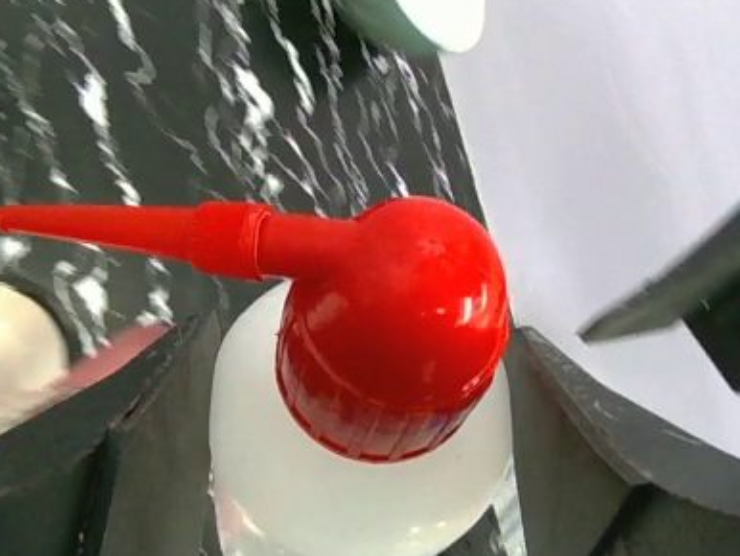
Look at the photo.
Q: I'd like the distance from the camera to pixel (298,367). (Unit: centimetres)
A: about 12.7 cm
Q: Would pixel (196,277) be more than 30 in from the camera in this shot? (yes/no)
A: no
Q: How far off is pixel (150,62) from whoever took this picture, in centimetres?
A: about 45.1 cm
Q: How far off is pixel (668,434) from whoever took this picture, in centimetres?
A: about 9.1 cm
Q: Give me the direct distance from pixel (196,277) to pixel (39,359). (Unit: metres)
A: about 0.115 m
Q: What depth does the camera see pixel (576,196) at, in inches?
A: about 29.4 in
